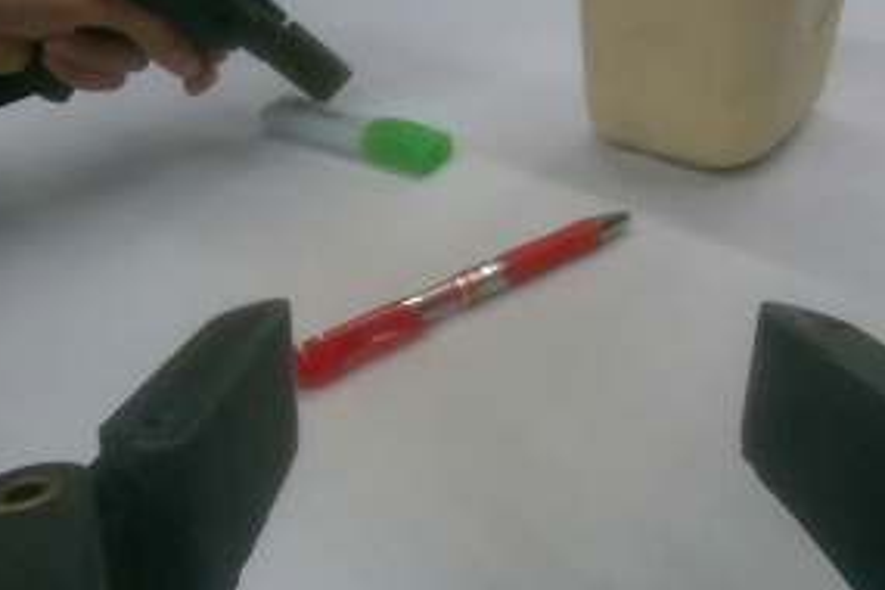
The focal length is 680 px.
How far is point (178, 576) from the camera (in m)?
0.068
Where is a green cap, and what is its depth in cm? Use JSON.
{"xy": [402, 144], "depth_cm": 31.6}
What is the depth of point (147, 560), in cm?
6.7
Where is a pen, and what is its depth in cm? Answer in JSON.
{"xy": [333, 352], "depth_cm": 22.3}
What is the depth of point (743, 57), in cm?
23.8
